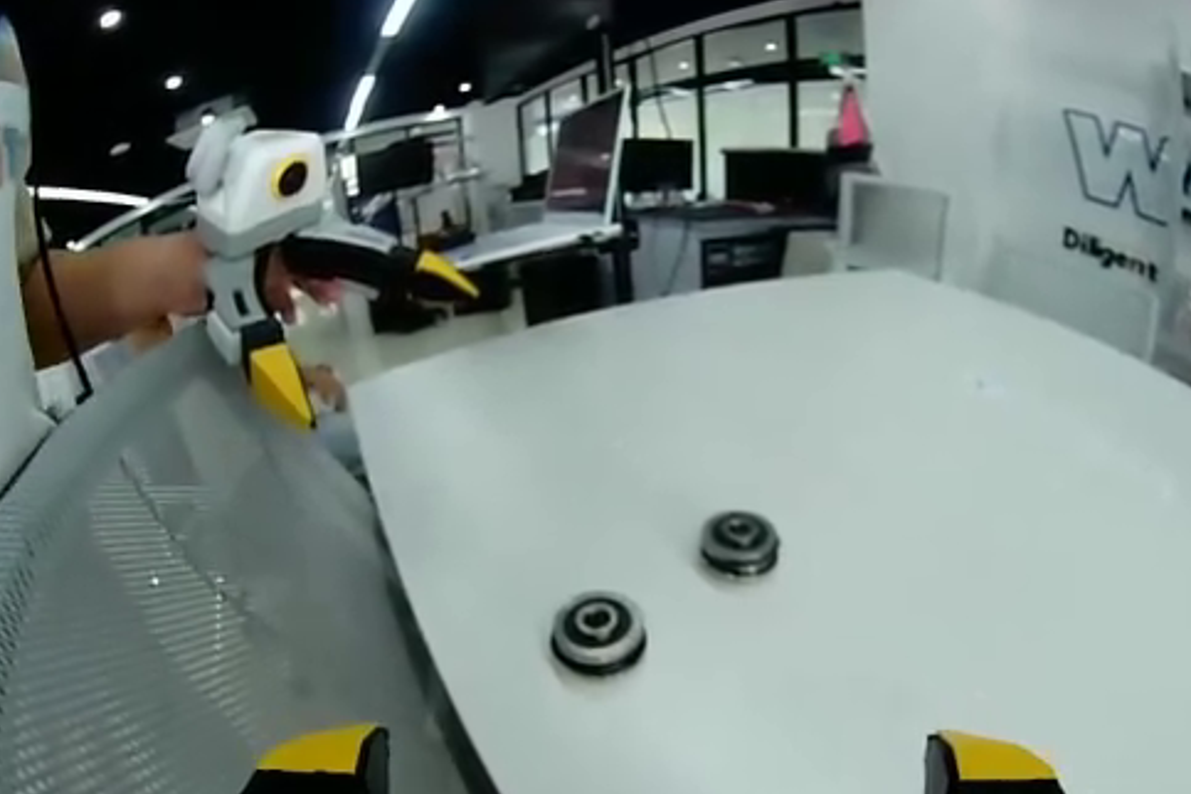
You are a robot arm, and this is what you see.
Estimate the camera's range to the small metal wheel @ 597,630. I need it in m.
Approx. 0.225 metres

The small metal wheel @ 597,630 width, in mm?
Approx. 41 millimetres

